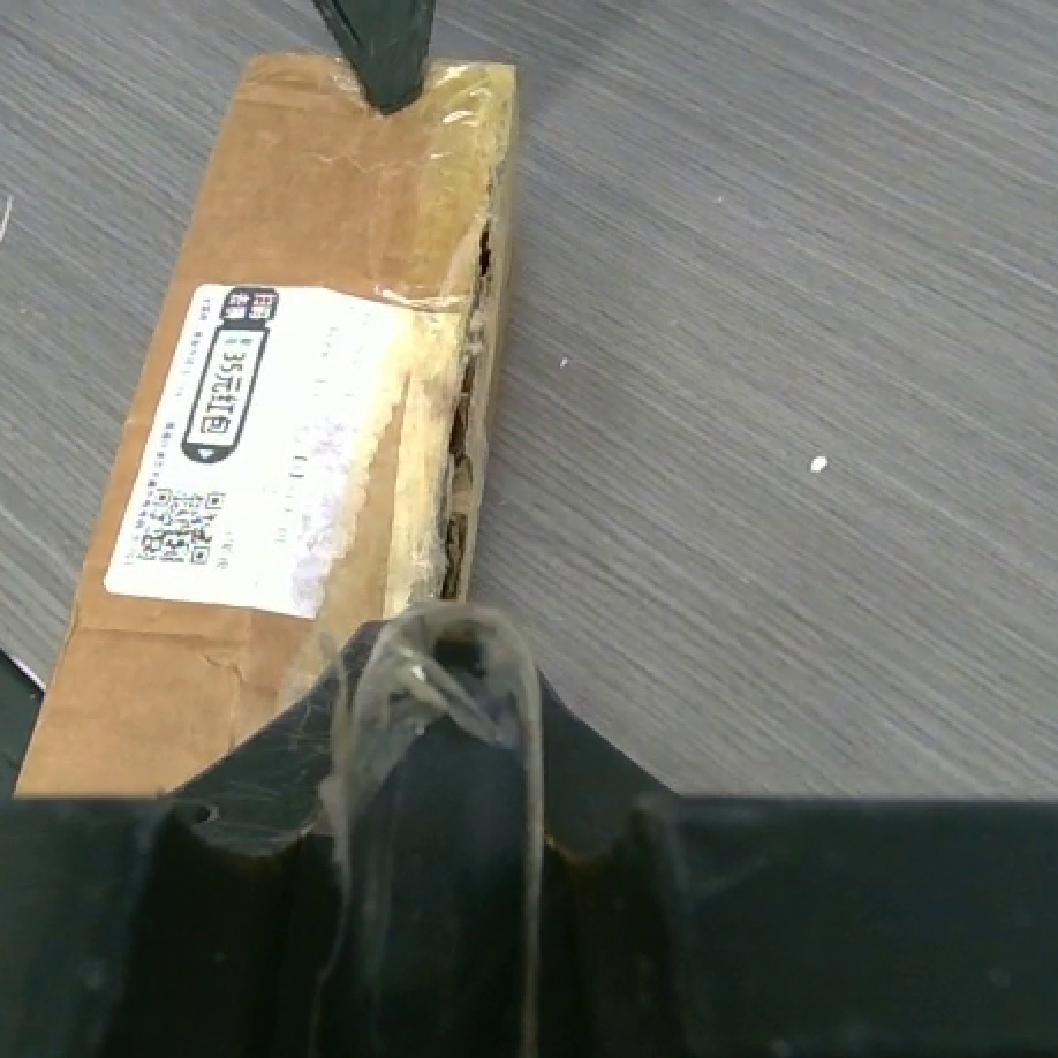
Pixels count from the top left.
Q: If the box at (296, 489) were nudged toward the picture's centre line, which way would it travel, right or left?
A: right
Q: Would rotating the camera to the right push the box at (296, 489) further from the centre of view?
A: yes
